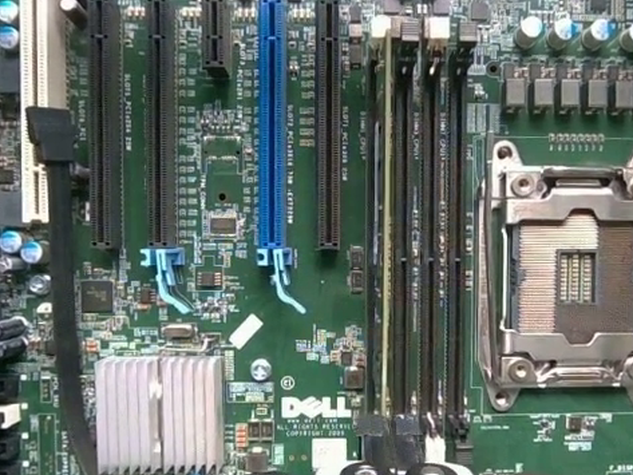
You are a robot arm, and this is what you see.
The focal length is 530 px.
Can you tell if the processor socket at (578, 272) is more than 3 inches away from the camera?
(a) Yes
(b) No

a

camera to the point at (107, 153) distance pls
(a) 8 inches
(b) 5 inches

a

What's the camera's distance to the point at (98, 196)?
(a) 8 inches
(b) 4 inches

a

Is the ram at (390, 213) less than 13 inches out from the lens?
(a) Yes
(b) No

a

how far away is the point at (585, 150) from the camera in this shot
(a) 14 inches
(b) 8 inches
(c) 5 inches

b

how far is it the ram at (390, 213) to the processor socket at (578, 272)
(a) 3 inches
(b) 2 inches

a

Distance between the point at (392, 169) and the point at (493, 110) please
Roughly is fine.

2 inches

What's the distance to the point at (493, 110) from the camera position?
(a) 12 inches
(b) 8 inches

b

